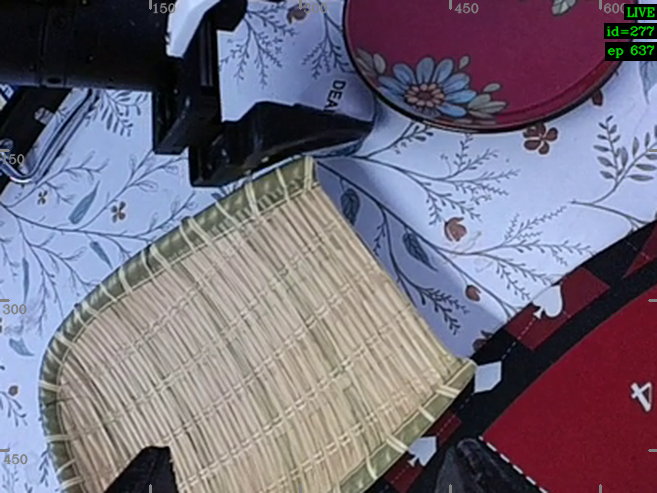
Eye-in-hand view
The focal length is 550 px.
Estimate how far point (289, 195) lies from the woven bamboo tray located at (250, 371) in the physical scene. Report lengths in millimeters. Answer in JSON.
{"answer_mm": 86}
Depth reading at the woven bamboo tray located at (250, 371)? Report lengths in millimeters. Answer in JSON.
{"answer_mm": 259}
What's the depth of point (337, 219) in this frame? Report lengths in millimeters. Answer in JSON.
{"answer_mm": 244}
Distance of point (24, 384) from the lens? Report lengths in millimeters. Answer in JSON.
{"answer_mm": 329}
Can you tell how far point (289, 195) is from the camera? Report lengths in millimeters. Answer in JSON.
{"answer_mm": 253}
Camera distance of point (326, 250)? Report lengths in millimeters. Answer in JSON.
{"answer_mm": 244}
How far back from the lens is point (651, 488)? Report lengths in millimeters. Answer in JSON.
{"answer_mm": 187}
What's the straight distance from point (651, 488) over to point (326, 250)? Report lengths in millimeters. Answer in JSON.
{"answer_mm": 177}
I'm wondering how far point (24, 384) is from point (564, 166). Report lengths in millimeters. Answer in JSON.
{"answer_mm": 354}
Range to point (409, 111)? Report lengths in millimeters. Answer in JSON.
{"answer_mm": 253}
